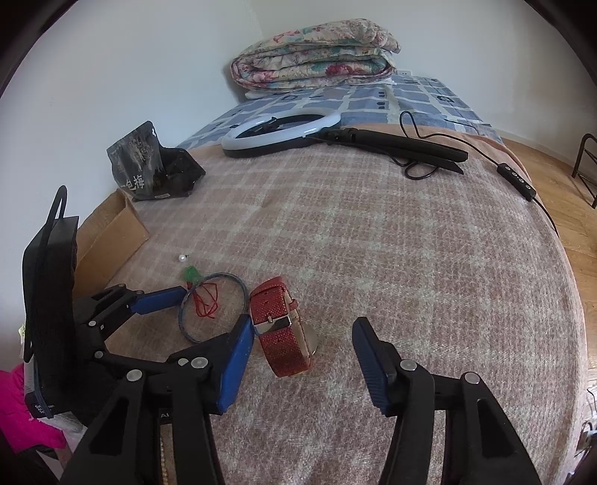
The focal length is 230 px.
Roughly how far is the spot at pixel (x=335, y=113) from the spot at pixel (x=263, y=395) in the actual scene? Approx. 18.3 inches.
Distance of the spot at pixel (x=376, y=397) from the lens? Approx. 2.6 inches.
how far is the spot at pixel (x=174, y=238) from the spot at pixel (x=107, y=272) in real life Approx. 4.9 inches.
